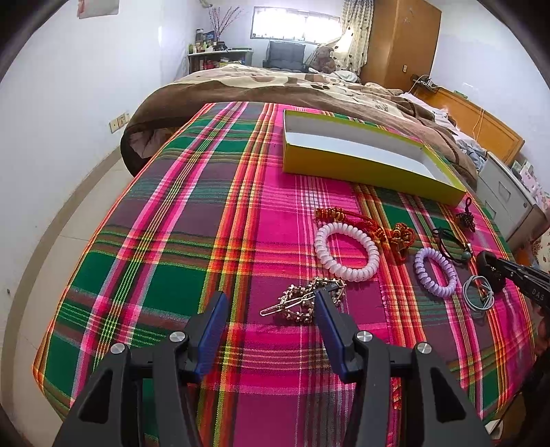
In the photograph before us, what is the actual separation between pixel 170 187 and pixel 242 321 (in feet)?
0.49

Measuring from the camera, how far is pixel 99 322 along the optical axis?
0.09 meters

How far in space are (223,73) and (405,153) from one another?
99.0 cm

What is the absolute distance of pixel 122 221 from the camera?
0.502 feet

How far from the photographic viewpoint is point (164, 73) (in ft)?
4.89

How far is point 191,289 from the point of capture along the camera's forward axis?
123mm

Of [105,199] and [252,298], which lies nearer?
[252,298]

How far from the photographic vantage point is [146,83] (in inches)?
50.63

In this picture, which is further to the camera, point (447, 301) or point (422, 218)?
point (422, 218)

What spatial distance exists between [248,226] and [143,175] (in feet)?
0.48

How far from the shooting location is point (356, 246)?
0.16 m

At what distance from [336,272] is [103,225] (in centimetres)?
20.3

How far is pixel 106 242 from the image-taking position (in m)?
0.14

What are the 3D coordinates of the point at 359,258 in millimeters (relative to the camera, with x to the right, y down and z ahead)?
(67, 27, 156)

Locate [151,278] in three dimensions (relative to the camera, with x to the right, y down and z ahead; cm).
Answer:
(-8.4, 3.6, 12.3)

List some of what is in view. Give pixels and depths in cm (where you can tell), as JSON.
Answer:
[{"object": "purple coil tie", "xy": [435, 272]}, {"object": "white coil tie", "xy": [347, 253]}, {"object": "gold hair clip", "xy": [303, 303], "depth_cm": 12.6}, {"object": "empty yellow box", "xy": [347, 162], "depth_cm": 20.9}, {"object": "red knot charm", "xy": [375, 227], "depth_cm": 17.7}, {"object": "brown blanket", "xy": [275, 86], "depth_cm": 75.1}]

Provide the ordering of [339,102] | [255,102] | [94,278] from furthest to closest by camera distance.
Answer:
[339,102] → [255,102] → [94,278]

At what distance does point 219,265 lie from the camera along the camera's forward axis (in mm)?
138
